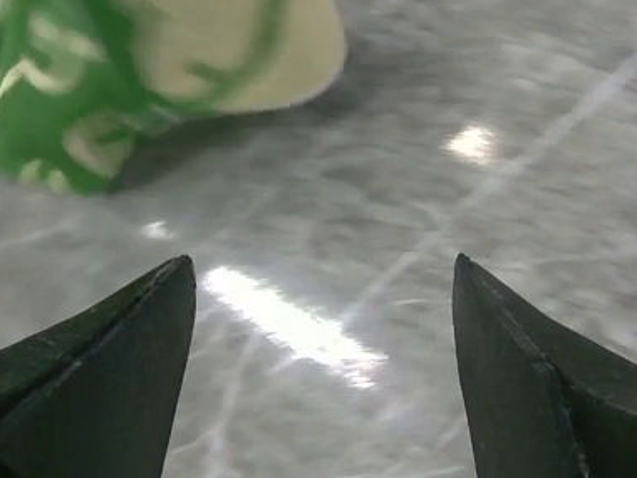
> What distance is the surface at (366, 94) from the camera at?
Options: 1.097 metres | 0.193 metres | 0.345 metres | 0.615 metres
0.345 metres
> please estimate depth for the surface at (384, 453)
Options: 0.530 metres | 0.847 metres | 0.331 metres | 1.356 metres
0.331 metres
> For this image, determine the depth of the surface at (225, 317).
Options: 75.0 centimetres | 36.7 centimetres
36.7 centimetres
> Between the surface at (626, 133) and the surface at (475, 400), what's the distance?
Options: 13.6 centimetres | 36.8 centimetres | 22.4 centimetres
22.4 centimetres
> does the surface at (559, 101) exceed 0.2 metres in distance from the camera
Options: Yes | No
Yes
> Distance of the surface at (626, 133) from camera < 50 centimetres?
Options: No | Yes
Yes
